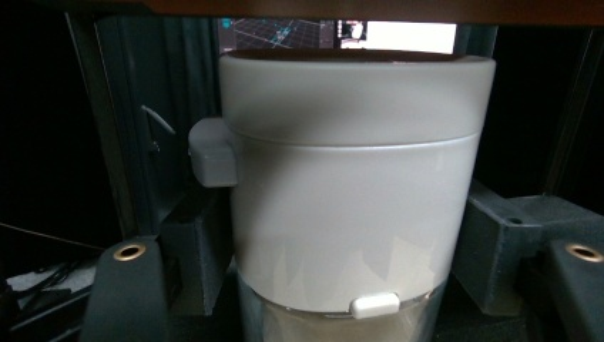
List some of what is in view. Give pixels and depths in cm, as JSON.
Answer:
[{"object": "white round container", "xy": [356, 185], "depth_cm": 6.0}]

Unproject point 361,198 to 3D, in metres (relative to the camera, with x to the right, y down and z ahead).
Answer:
(0.012, 0.005, 0.061)

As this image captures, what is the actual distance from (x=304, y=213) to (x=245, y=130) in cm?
2.1

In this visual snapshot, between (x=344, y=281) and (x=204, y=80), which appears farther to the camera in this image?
(x=204, y=80)

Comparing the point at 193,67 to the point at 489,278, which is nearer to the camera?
the point at 489,278

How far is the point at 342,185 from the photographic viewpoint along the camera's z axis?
0.060 meters

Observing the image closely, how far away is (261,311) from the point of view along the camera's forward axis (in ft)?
0.257

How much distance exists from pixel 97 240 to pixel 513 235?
57.05 inches

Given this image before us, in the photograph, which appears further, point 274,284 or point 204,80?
point 204,80

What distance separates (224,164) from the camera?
0.068 m

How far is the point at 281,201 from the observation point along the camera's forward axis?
0.065m

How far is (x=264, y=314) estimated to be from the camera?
3.07 inches

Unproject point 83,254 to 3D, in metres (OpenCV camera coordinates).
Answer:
(-0.869, 0.330, 1.218)

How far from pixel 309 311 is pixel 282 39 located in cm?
186.8

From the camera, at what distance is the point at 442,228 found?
0.232 ft

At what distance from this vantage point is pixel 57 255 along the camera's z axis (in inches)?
46.40

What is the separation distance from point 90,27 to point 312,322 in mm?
284

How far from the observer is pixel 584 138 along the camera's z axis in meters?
1.051
